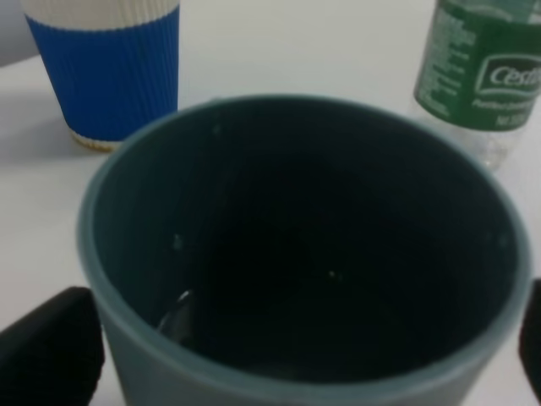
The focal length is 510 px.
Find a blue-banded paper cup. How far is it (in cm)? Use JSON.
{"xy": [110, 51], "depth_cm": 25.5}
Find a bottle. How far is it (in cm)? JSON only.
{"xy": [478, 88], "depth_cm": 28.0}
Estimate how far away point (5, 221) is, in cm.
25.0
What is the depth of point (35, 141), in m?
0.30
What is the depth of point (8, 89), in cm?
35.3
